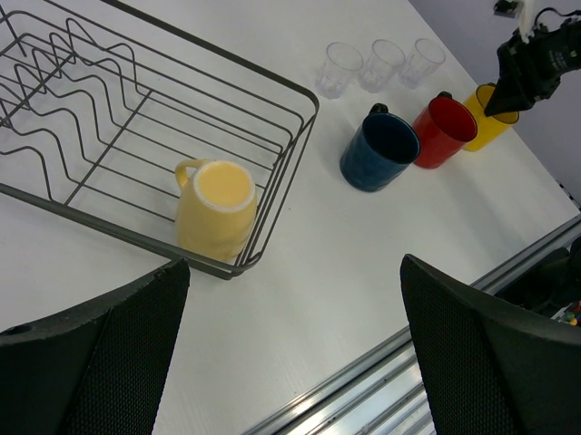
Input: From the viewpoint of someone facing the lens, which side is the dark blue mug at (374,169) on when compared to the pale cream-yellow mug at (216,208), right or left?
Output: left
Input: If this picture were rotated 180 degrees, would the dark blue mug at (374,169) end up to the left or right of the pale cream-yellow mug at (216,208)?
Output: left
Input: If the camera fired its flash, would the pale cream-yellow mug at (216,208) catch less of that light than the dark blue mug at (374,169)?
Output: no
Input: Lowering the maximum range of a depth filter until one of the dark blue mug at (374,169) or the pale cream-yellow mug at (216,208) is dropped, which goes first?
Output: the dark blue mug
